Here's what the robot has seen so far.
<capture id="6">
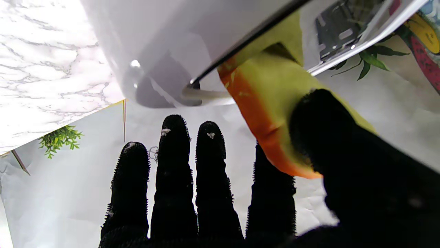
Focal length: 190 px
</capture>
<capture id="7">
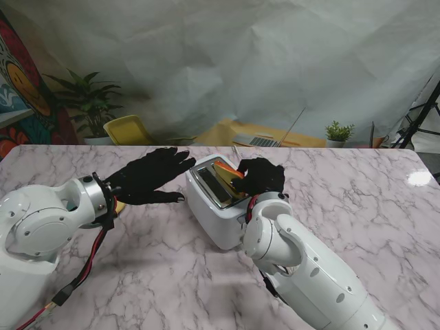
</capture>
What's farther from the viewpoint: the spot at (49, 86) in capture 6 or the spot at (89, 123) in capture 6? The spot at (89, 123) in capture 6.
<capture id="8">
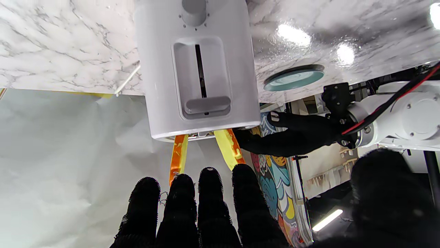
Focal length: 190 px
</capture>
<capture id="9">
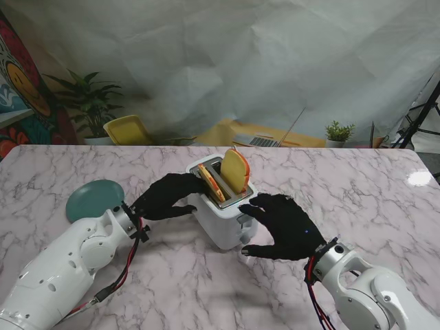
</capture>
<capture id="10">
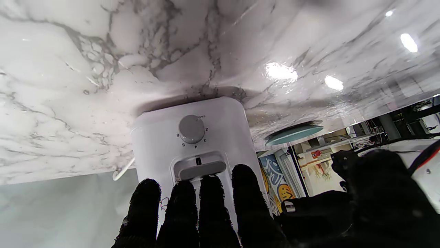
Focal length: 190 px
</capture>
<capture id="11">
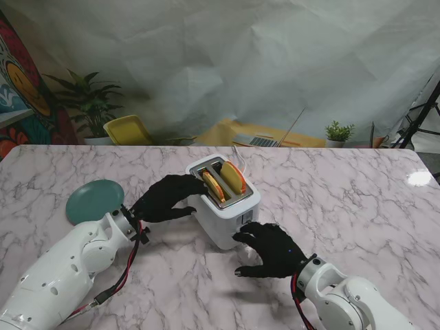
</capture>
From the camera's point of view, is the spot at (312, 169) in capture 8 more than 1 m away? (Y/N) Y.
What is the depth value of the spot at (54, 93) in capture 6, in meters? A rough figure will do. 0.31 m.
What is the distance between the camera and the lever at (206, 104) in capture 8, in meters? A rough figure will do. 0.18 m.
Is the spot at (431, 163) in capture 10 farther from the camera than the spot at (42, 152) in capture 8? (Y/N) N.
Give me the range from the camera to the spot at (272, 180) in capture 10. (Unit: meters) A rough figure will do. 1.30 m.
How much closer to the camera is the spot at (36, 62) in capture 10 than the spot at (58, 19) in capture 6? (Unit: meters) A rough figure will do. 0.08 m.
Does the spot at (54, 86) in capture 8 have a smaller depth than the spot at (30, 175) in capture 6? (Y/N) Y.
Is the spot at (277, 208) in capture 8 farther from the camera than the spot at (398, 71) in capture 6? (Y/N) Y.
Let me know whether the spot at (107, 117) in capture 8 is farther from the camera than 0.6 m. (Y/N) Y.
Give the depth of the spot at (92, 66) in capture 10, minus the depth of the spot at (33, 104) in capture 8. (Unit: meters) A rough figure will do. -0.46 m.
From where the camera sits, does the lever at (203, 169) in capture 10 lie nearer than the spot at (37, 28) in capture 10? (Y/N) N.
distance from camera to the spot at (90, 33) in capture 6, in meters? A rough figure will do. 0.23 m.
